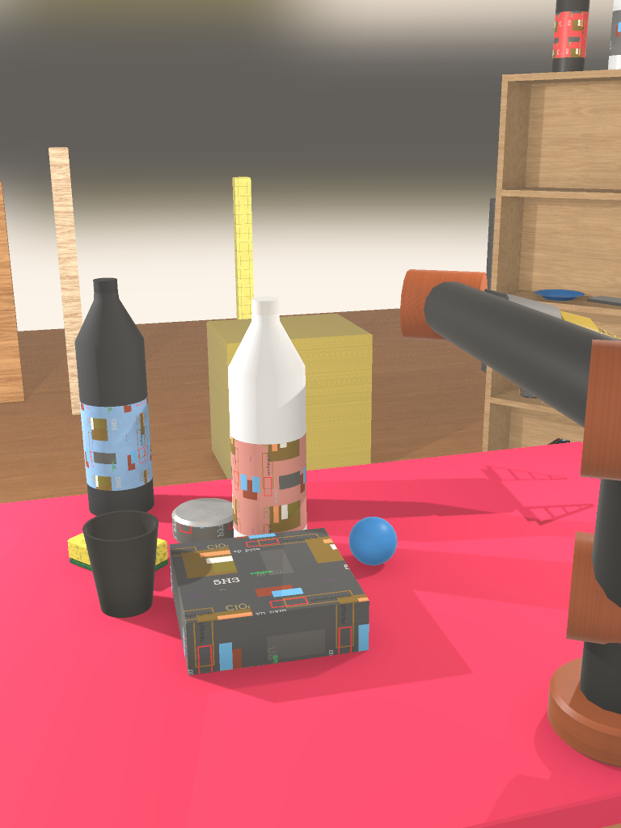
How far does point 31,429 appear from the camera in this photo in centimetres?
352.8

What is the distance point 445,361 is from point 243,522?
3624 mm

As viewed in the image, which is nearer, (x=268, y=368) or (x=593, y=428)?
(x=593, y=428)

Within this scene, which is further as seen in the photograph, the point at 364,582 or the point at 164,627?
the point at 364,582

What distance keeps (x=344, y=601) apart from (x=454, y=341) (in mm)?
319

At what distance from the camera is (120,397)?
1143 mm

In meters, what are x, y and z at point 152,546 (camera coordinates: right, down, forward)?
(-0.165, 0.138, 0.935)

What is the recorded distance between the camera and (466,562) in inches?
41.78

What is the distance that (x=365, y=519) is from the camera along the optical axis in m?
1.046

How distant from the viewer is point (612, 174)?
254.0 centimetres

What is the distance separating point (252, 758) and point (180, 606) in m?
0.191

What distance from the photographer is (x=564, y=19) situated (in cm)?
240.8

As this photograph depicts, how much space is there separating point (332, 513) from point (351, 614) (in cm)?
34.2

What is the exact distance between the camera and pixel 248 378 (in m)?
0.981

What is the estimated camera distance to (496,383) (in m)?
2.775

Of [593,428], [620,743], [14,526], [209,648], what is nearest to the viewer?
[593,428]

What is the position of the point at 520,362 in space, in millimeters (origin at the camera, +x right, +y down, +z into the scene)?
(174, -43, 742)
